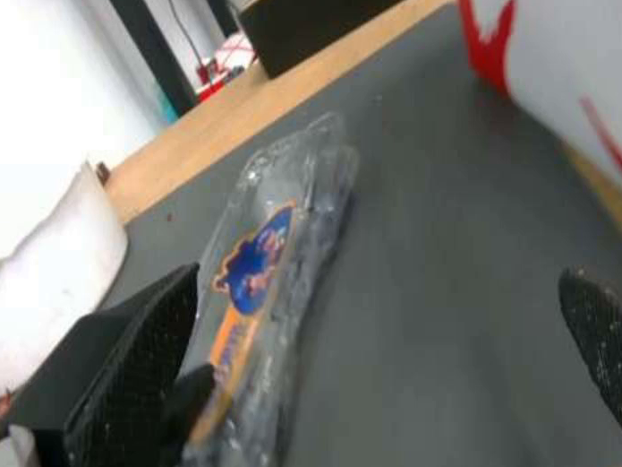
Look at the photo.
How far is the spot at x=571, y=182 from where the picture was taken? 21.8 cm.
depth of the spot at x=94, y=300 44.9 cm.
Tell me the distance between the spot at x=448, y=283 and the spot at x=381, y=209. 8.2 cm.
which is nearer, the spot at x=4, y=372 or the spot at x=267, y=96 The spot at x=4, y=372.
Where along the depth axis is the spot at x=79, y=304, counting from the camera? 43.7 cm.
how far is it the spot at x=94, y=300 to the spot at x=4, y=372 8.8 cm.
